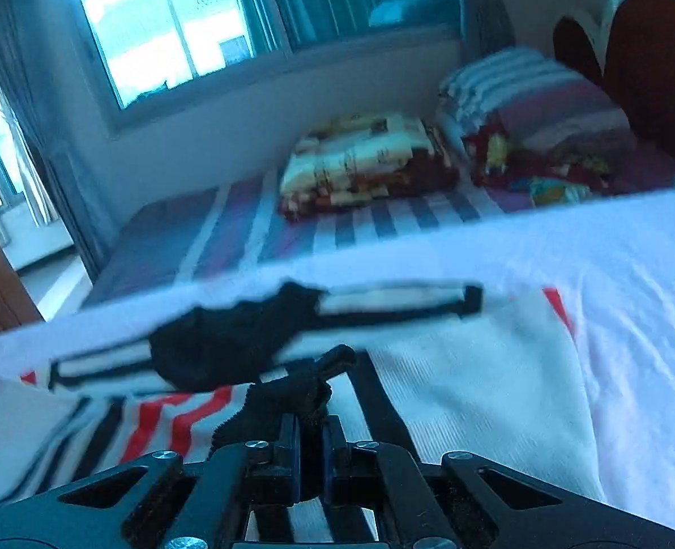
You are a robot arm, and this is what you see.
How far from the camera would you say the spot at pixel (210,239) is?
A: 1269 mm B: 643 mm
A

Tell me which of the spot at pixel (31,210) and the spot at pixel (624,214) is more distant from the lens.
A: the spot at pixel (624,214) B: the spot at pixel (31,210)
B

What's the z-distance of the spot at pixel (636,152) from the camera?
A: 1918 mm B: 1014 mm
B

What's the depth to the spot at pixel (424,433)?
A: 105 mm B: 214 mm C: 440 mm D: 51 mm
B

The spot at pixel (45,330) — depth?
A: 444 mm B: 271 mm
A

